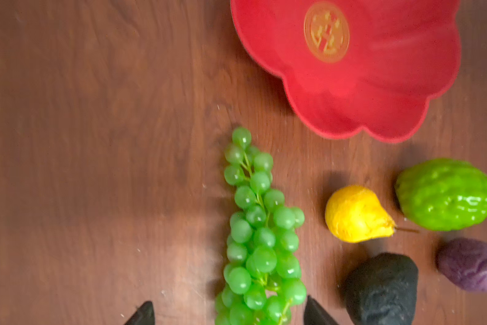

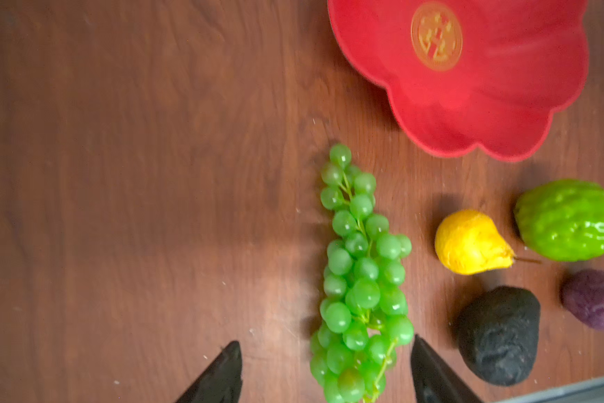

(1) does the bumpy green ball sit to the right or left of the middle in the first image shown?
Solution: right
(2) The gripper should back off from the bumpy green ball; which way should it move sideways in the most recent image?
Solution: left
